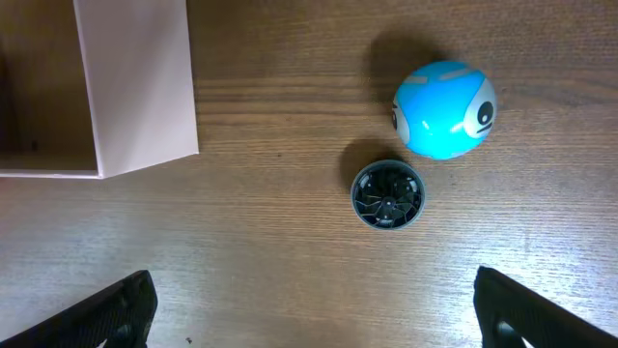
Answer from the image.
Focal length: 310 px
Estimate how far the blue ball sits to the left or right of the gripper tips. (Unit: cm) Use a full sentence. -> The lateral shift required before the jaws line up with the blue ball is 8 centimeters to the right.
What depth would a depth sensor at the camera report for the blue ball, in cm? Use a full sentence. -> Judging by eye, the blue ball is 18 centimeters from the camera.
Tell me whether the hand should shift up or down, as the wrist camera sees it, to point at the blue ball. Use a full sentence. -> To face the blue ball head-on, the arm should shift in its camera frame up.
